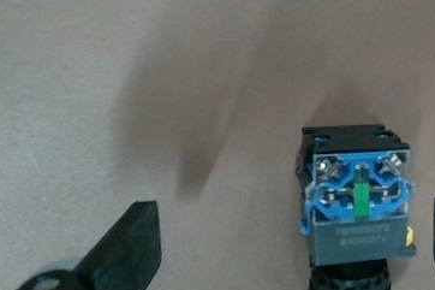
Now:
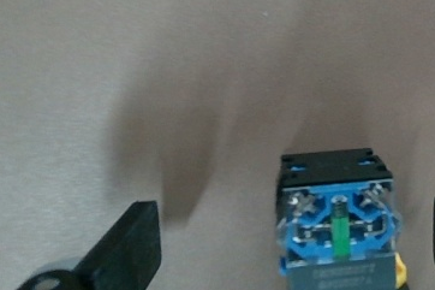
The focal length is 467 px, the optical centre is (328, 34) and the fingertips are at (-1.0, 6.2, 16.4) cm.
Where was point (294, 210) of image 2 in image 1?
[321, 175]
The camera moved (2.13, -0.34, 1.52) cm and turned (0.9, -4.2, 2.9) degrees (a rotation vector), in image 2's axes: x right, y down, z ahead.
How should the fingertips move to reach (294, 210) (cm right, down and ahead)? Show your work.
Same point in image 1: (321, 175)
Lens distortion: small
Without the rotation = (321, 175) rotated by (-0.9, 4.2, -2.9) degrees = (363, 183)
Parallax in x = 363 − 294 = 69 px
Pixels from centre = 363 − 328 = 35 px
Depth = (focal length × move right − pixels from centre × move ahead) / parallax = (467 × 2.13 − 35 × 1.52) / 69 = (994.71 − 53.2) / 69 = 941.51 / 69 = 13.6 cm
Right of the camera = (x − centre x) × depth / focal length = (294 − 328) × 13.6 / 467 = -1.0 cm
Down from the camera = (y − centre y) × depth / focal length = (210 − 34) × 13.6 / 467 = 5.1 cm
From the fingertips = (right, down, depth) − fingertips = (-1.0, 5.1, 13.6) − (-1.0, 6.2, 16.4) = (0.0, -1.1, -2.8) cm
Between the fingers? maybe
